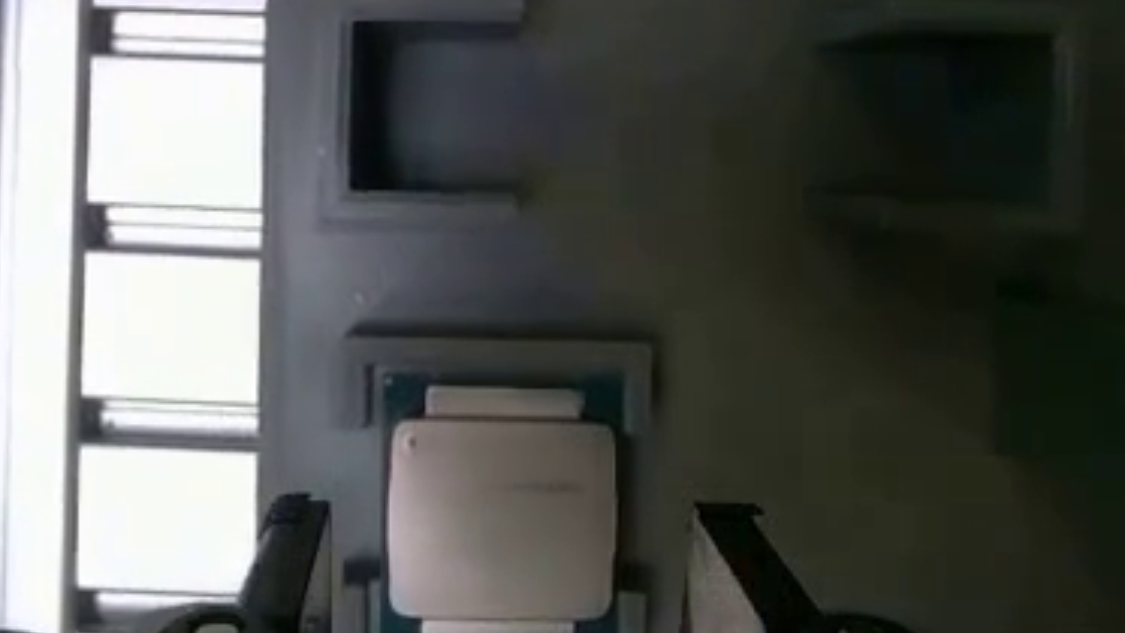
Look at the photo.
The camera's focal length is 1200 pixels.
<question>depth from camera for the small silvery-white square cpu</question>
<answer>8.7 inches</answer>
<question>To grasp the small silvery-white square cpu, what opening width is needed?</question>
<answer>1.7 inches</answer>
